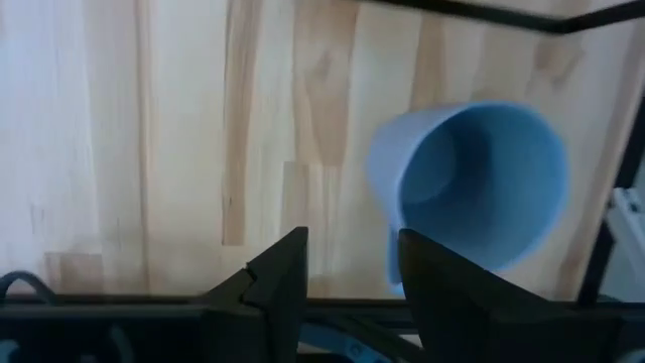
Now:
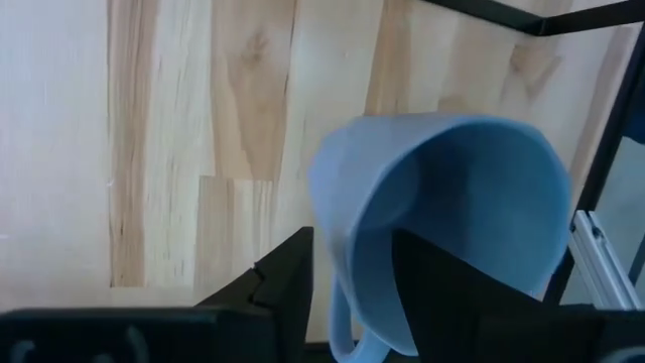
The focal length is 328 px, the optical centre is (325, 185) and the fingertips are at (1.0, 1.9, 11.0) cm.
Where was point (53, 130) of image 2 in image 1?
[188, 131]
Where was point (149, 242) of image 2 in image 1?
[248, 213]
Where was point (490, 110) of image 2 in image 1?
[518, 99]
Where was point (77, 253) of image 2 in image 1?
[200, 220]
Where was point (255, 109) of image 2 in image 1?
[324, 110]
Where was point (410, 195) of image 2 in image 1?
[449, 172]
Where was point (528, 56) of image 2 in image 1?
[552, 53]
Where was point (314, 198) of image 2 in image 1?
[368, 176]
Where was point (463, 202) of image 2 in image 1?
[489, 173]
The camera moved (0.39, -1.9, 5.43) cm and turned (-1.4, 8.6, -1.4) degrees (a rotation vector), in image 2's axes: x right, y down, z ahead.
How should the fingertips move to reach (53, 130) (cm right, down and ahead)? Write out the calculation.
Same point in image 1: (188, 131)
Lens distortion: small
With the camera's turn undone = (188, 131) rotated by (1.4, -8.6, 1.4) degrees = (127, 114)
Shift in x = 127 − 53 = 74 px
Pixels from centre = 127 − 325 = -198 px
Depth = (focal length × move right − pixels from centre × move ahead) / shift = (328 × 0.39 − (-198) × 5.43) / 74 = (127.92 − (-1075.14)) / 74 = 1203.06 / 74 = 16.3 cm
Right of the camera ≈ -13.7 cm
Down from the camera ≈ -2.8 cm
From the fingertips = (right, down, depth) − fingertips = (-13.7, -2.8, 16.3) − (1.0, 1.9, 11.0) = (-14.7, -4.7, 5.3) cm
Between the fingers? no
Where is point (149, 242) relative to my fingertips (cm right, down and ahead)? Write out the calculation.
Same point in image 1: (248, 213)
Lens distortion: small
With the camera's turn undone = (248, 213) rotated by (1.4, -8.6, 1.4) degrees = (193, 203)
Shift in x = 193 − 149 = 44 px
Pixels from centre = 193 − 325 = -132 px
Depth = (focal length × move right − pixels from centre × move ahead) / shift = (328 × 0.39 − (-132) × 5.43) / 44 = (127.92 − (-716.76)) / 44 = 844.68 / 44 = 19.2 cm
Right of the camera = (x − centre x) × depth / focal length = (149 − 325) × 19.2 / 328 = -10.3 cm
Down from the camera = (y − centre y) × depth / focal length = (242 − 185) × 19.2 / 328 = 3.3 cm
From the fingertips = (right, down, depth) − fingertips = (-10.3, 3.3, 19.2) − (1.0, 1.9, 11.0) = (-11.3, 1.4, 8.2) cm
Between the fingers? no
